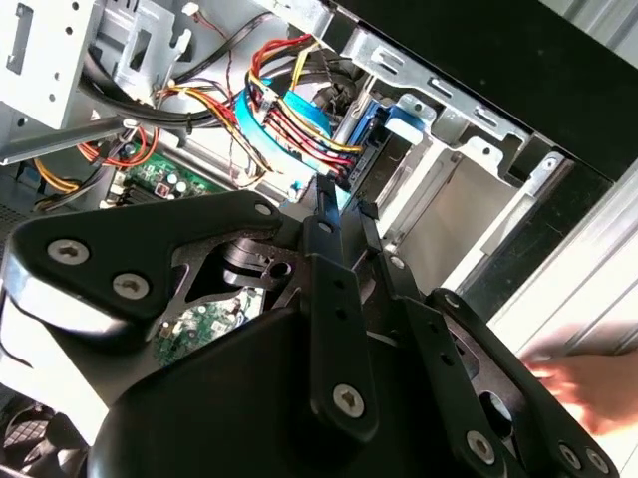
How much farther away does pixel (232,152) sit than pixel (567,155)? 0.185 meters
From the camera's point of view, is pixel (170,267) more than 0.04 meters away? yes
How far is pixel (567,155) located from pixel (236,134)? 0.190 meters
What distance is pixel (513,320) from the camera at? 0.395 meters
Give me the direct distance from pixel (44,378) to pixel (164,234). 0.034 meters
